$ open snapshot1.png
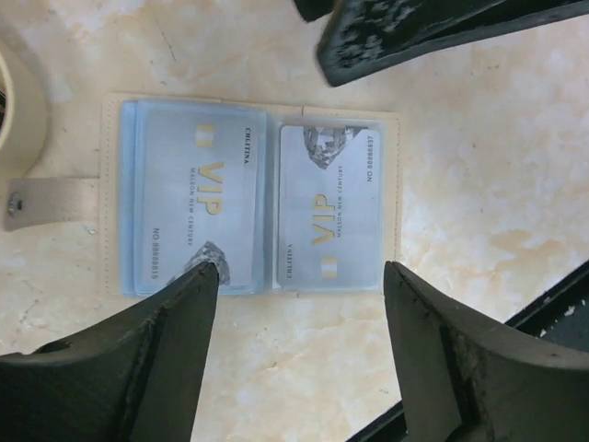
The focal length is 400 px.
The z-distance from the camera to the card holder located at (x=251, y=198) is 8.1 inches.
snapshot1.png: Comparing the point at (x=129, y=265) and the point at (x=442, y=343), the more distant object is the point at (x=129, y=265).
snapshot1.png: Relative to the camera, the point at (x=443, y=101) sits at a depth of 9.2 inches.
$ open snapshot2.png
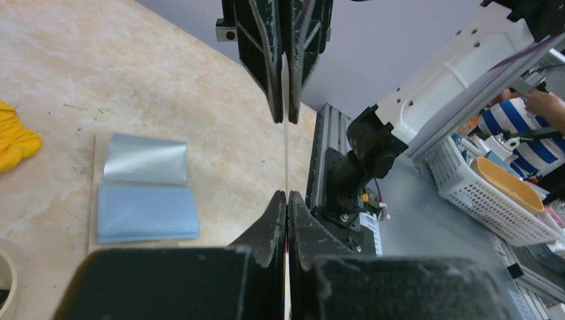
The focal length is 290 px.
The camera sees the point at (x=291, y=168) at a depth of 19.8 inches.
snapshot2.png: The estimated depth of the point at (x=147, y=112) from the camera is 16.2 inches.
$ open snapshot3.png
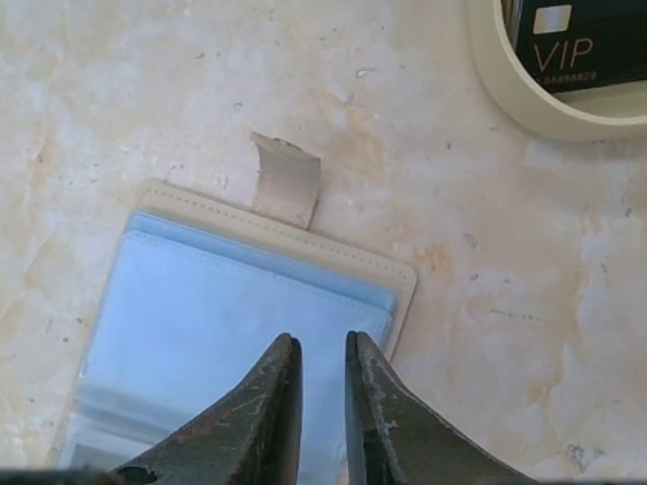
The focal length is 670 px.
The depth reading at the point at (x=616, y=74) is 8.6 inches.
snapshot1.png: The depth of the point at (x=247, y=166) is 8.0 inches.
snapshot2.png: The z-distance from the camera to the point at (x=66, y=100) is 13.9 inches.
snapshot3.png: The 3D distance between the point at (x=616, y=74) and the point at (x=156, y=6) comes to 6.4 inches.
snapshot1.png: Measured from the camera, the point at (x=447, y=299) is 4.2 inches away.
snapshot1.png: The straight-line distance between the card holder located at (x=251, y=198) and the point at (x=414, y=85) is 4.6 inches.
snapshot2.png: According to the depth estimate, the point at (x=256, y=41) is 7.2 inches from the camera.
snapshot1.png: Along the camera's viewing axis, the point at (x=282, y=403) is 8.8 inches out.
